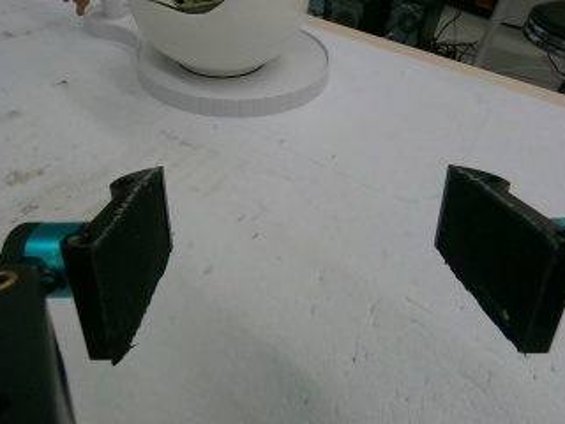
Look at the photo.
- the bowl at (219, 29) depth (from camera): 247 millimetres
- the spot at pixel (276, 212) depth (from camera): 219 millimetres
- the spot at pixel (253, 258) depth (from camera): 195 millimetres
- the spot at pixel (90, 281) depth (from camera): 70 millimetres
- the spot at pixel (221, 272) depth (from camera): 186 millimetres
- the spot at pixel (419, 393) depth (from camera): 157 millimetres
